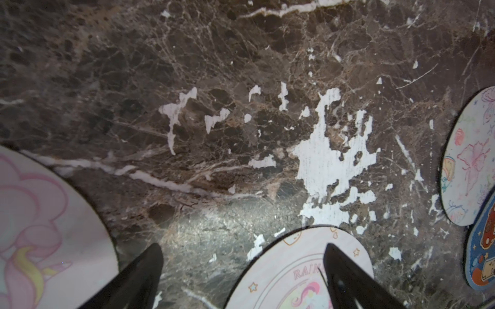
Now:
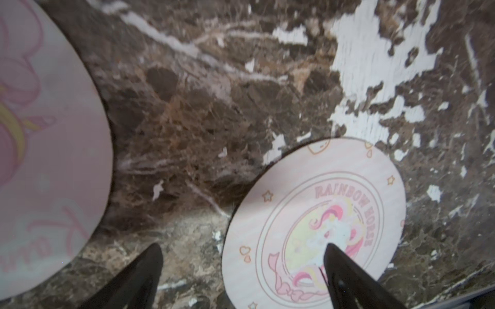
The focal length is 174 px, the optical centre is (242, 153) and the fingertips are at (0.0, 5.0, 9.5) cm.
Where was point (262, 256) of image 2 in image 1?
out of view
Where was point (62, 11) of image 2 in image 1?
[83, 180]
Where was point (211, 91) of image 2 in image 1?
[202, 213]
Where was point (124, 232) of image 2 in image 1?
out of view
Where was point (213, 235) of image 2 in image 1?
out of view
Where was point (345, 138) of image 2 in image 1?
[313, 227]
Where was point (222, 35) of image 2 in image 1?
[209, 172]
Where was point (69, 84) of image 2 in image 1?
[85, 233]
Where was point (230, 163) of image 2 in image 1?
[219, 265]
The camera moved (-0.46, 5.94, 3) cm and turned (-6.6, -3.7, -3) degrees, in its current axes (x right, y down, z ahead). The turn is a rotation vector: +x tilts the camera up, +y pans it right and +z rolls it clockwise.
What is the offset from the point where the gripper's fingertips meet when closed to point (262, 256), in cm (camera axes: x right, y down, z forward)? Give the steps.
In image 1: out of view, so can't triangulate
Estimated depth ≈ 14.1 cm
Right of the camera ≈ 1.6 cm
Down from the camera ≈ 7.8 cm
Offset = (right, down, depth) − fingertips = (1.6, 7.8, 14.1) − (0.0, 5.0, 9.5) = (1.6, 2.8, 4.6) cm
Between the fingers? no
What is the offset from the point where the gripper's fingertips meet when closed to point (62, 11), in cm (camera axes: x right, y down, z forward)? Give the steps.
In image 1: (83, 180)
Lens distortion: small
Without the rotation = (83, 180) rotated by (6.6, 3.7, 3) degrees = (103, 151)
Parallax in y = 151 − 11 = 140 px
Pixels from centre = 151 − 153 = -2 px
Depth = (focal length × move down − pixels from centre × move ahead) / parallax = (174 × 5.94 − (-2) × 3) / 140 = (1033.56 − (-6)) / 140 = 1039.56 / 140 = 7.4 cm
Right of the camera ≈ -7.7 cm
Down from the camera ≈ -5.8 cm
Offset = (right, down, depth) − fingertips = (-7.7, -5.8, 7.4) − (0.0, 5.0, 9.5) = (-7.7, -10.8, -2.1) cm
Between the fingers? no
